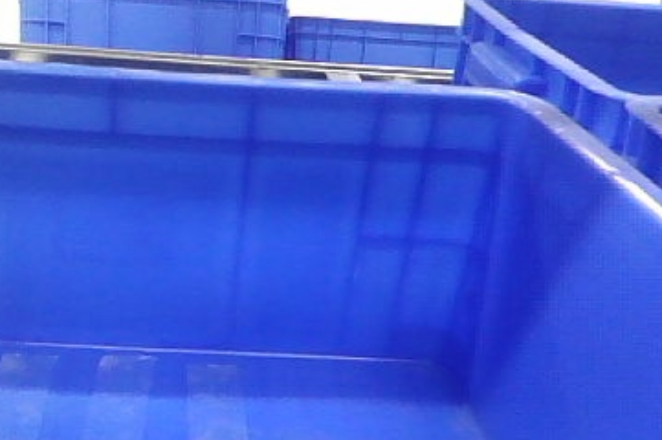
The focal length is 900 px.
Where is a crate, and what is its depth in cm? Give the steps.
Position in the image: (70, 6)
Edge pixels: (20, 2), (285, 21)
Size in the image = √((285 − 20)² + (21 − 2)²) = 266 px
Real size ≈ 41.5 cm
Distance from the camera = focal length × real size ÷ size in the image = 900 × 41.5 ÷ 266 = 140.4 cm
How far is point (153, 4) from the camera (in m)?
1.42
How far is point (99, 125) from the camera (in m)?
0.45
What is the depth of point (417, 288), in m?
0.50
